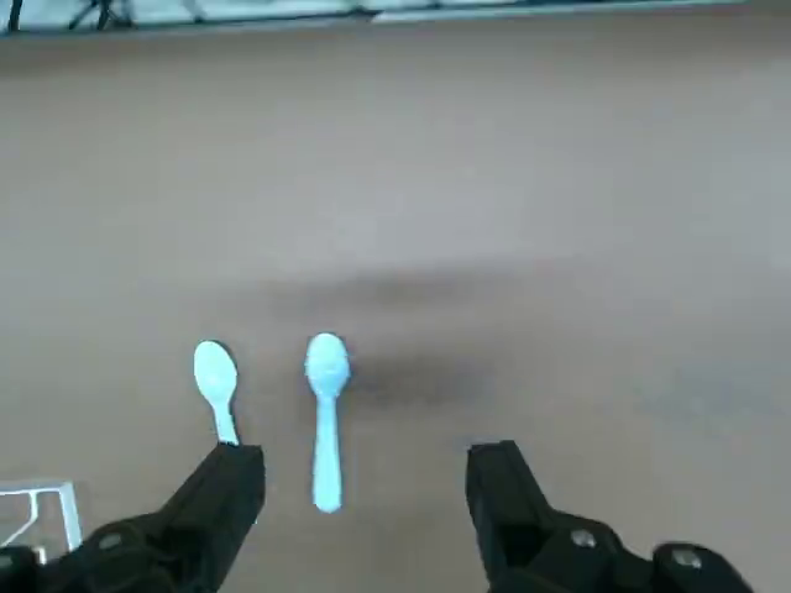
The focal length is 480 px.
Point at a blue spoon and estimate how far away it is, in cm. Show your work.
Location: (328, 371)
Edge pixels: (328, 334), (328, 512)
Apparent size = 512 - 334 = 178 px
Real size ≈ 15.7 cm
Depth = focal length · real size / apparent size = 480 · 15.7 / 178 = 42.3 cm
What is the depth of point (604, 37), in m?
0.38
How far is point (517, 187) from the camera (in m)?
0.39
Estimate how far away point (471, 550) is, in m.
0.42
